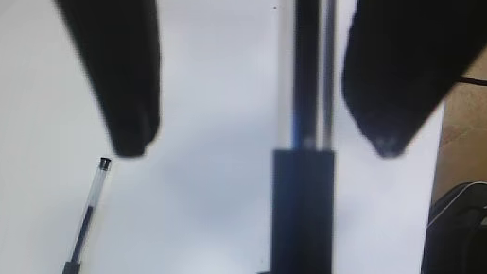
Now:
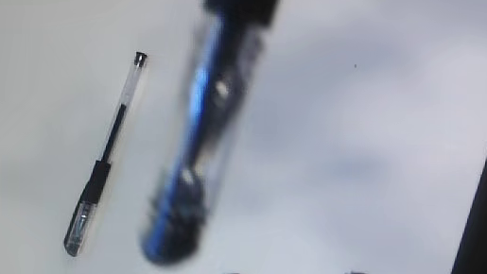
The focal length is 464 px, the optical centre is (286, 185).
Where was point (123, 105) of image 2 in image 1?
[90, 206]
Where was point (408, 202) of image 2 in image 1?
[363, 267]
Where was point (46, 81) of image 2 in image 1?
[18, 193]
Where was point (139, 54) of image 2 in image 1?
[103, 159]
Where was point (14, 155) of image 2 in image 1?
out of view
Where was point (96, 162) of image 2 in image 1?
[66, 263]
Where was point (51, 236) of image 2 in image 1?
out of view
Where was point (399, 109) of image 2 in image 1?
[344, 182]
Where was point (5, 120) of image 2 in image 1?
out of view
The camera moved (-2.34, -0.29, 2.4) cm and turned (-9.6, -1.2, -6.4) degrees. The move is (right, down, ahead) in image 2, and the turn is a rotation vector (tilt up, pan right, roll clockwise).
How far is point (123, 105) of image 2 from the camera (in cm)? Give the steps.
Match in image 1: (90, 206)
Lens distortion: small
With the camera's turn undone = (90, 206) rotated by (9.6, 1.2, 6.4) degrees = (103, 107)
Disparity in x = 103 - 123 = -20 px
Pixels from centre = 103 - 286 = -183 px
Depth = (focal length * move right - pixels from centre * move ahead) / disparity = (464 * (-2.34) - (-183) * 2.4) / (-20) = (-1085.76 - (-439.2)) / (-20) = -646.56 / (-20) = 32.3 cm
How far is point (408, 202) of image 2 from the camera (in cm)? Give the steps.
Match in image 1: (363, 267)
Lens distortion: small
With the camera's turn undone = (363, 267) rotated by (9.6, 1.2, 6.4) degrees = (366, 197)
Disparity in x = 366 - 408 = -42 px
Pixels from centre = 366 - 286 = 80 px
Depth = (focal length * move right - pixels from centre * move ahead) / disparity = (464 * (-2.34) - 80 * 2.4) / (-42) = (-1085.76 - 192) / (-42) = -1277.76 / (-42) = 30.4 cm
